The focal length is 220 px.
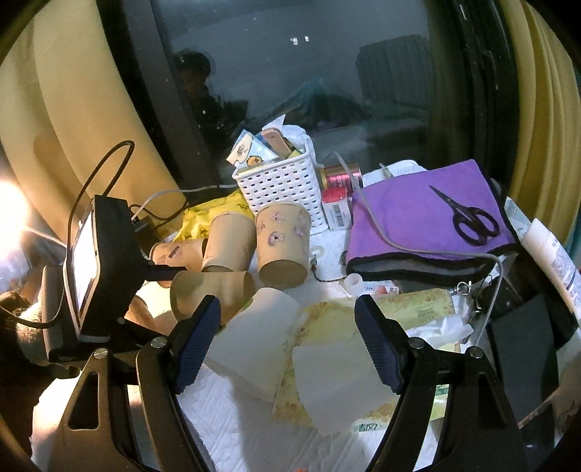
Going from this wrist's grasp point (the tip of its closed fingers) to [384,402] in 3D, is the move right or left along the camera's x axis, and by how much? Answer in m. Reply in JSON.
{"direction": "right", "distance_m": 0.049}

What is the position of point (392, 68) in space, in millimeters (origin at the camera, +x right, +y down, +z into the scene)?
(269, -444, 419)

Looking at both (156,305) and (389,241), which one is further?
(156,305)

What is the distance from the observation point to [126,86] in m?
0.25

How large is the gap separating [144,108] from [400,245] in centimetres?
44.6

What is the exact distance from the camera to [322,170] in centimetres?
31.5

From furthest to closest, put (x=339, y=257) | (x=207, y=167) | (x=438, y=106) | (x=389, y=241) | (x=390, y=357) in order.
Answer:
1. (x=438, y=106)
2. (x=207, y=167)
3. (x=339, y=257)
4. (x=389, y=241)
5. (x=390, y=357)

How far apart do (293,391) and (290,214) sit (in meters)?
0.19

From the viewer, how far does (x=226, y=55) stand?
0.31 meters

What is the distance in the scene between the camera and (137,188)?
1.079 feet

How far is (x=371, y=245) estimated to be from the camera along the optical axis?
22.3 cm

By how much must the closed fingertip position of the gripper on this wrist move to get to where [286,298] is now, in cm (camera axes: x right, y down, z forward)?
(-0.4, 1.7, 6.2)

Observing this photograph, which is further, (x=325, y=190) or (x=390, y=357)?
(x=325, y=190)

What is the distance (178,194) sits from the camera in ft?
1.21

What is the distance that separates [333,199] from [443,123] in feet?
2.02

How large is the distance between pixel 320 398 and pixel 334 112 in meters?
0.52

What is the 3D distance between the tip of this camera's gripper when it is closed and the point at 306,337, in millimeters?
40

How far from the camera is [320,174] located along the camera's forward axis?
0.31 metres

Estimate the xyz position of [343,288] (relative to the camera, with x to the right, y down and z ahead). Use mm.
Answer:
(56, 55, 227)

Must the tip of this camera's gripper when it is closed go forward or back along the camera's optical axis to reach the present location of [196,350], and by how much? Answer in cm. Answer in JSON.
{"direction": "back", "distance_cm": 5.4}

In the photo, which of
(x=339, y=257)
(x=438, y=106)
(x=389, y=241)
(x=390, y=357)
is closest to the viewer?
(x=390, y=357)

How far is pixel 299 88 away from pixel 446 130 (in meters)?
0.53

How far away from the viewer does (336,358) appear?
117mm

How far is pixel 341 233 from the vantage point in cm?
29.4

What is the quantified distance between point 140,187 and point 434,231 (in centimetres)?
44.6

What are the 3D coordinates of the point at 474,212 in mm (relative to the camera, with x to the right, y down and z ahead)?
(211, -27, 191)
